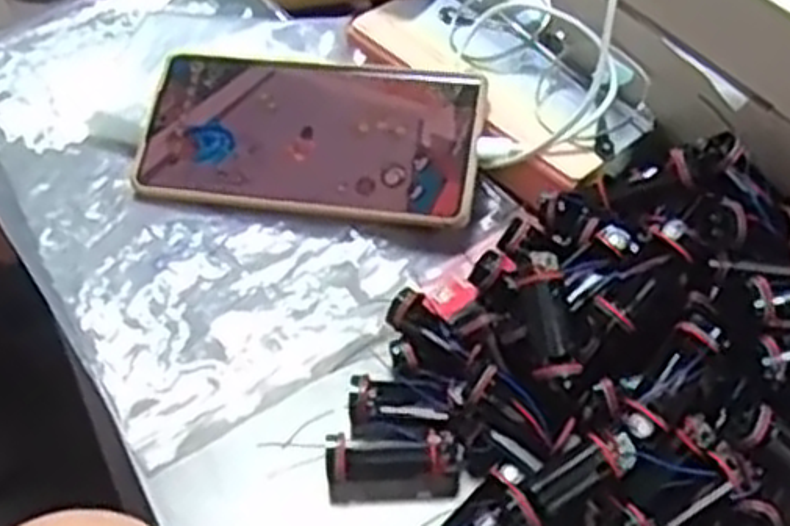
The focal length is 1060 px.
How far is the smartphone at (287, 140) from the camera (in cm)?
50.2
